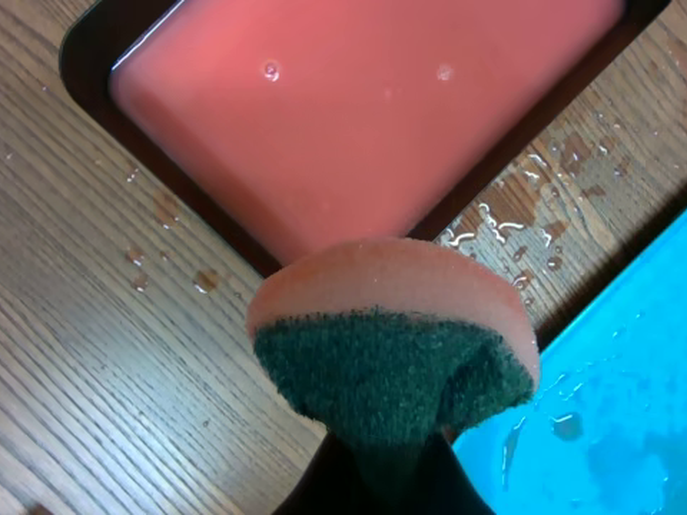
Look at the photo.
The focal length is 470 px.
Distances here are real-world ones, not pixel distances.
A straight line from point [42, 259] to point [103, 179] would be 5.5 centimeters long.
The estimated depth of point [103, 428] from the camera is 27.3 centimeters.
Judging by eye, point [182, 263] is 26.8 centimeters from the camera.
